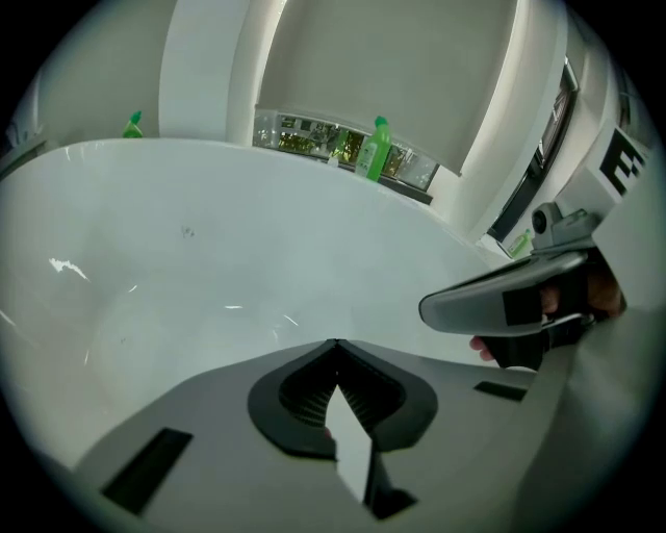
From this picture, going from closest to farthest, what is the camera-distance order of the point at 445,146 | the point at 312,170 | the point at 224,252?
the point at 312,170, the point at 224,252, the point at 445,146

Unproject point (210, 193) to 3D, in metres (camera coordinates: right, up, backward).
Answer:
(-0.251, 0.145, -0.255)

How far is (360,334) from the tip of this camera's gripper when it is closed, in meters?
0.317

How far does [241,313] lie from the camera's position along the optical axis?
0.382 m

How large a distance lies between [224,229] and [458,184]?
841mm

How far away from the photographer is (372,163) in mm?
352

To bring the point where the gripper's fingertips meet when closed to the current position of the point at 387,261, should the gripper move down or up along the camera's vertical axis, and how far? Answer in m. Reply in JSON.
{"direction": "up", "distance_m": 0.058}

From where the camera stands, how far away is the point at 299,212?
0.952ft

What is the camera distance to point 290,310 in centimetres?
41.8

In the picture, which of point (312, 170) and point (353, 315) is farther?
point (353, 315)

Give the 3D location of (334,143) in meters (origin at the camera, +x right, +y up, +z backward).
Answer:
(0.002, 0.559, -0.619)

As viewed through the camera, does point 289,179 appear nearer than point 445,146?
Yes

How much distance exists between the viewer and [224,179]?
24.3 centimetres

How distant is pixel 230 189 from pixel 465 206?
772 mm

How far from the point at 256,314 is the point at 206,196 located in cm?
31.5

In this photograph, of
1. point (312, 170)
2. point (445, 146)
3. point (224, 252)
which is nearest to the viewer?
point (312, 170)

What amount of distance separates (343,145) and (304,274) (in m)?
0.630

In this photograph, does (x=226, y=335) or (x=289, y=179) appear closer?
(x=289, y=179)

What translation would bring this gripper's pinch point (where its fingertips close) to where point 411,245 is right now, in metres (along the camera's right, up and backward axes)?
(0.131, 0.088, -0.155)

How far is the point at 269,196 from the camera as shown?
271 mm

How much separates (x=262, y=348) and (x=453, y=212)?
849mm

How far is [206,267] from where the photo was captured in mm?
345

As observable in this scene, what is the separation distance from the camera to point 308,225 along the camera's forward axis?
0.304 metres

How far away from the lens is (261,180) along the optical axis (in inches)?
9.97

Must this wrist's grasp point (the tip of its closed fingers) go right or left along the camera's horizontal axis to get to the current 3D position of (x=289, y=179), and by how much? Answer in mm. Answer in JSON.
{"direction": "left", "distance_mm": 87}

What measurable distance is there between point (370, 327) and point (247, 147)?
473 millimetres

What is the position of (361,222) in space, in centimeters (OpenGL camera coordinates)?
(5.2, 8.0, -28.8)
